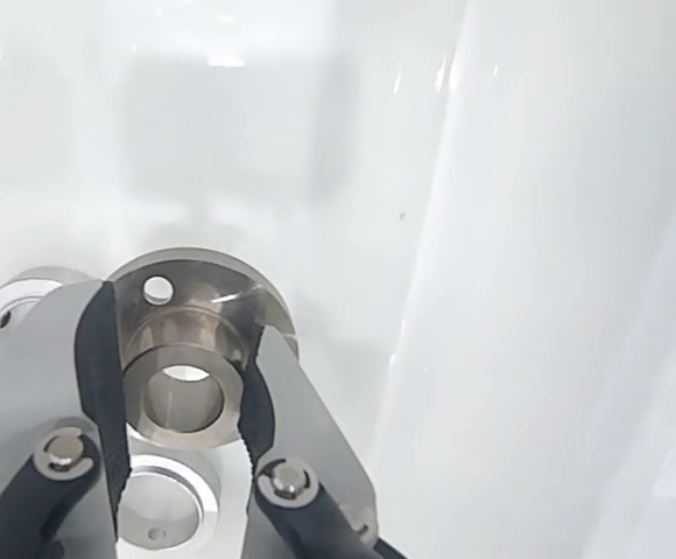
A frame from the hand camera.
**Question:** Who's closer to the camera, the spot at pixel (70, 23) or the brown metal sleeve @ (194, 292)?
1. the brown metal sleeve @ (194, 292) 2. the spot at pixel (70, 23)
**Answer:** 1.

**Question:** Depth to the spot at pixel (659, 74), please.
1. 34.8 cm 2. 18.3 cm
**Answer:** 2.

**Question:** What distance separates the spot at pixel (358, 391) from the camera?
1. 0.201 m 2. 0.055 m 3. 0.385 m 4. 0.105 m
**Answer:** 1.

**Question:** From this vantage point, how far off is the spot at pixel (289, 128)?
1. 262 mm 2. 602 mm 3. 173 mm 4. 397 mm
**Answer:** 3.

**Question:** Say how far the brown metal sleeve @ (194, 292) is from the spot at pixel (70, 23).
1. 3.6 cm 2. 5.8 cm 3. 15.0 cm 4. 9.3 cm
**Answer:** 4.

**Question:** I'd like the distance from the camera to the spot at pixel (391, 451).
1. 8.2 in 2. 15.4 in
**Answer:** 1.

